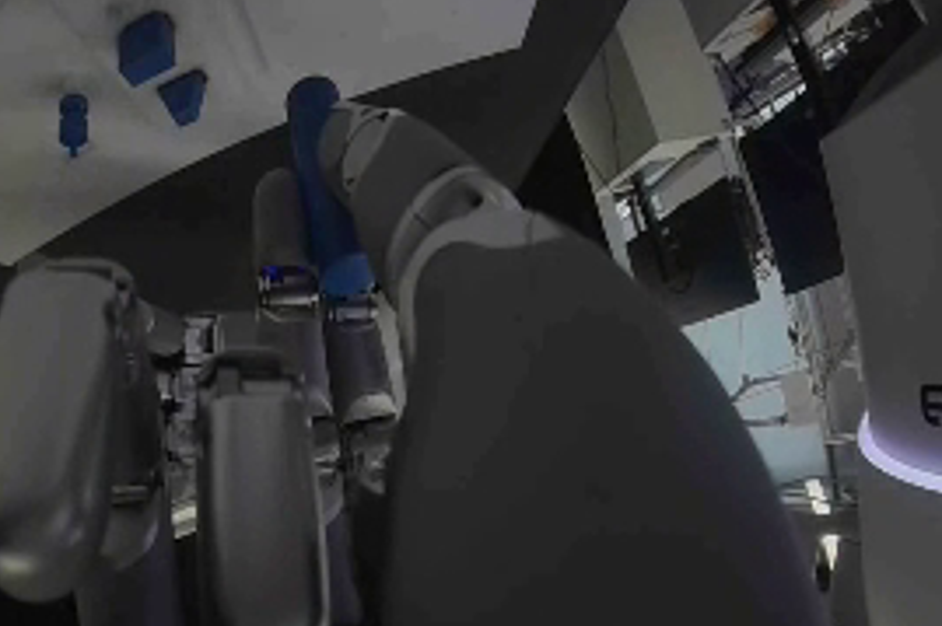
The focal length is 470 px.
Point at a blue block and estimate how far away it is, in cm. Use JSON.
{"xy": [145, 43], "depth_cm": 15.1}
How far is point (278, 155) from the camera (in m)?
0.308
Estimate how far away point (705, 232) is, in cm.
144.1
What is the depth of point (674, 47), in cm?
130.0
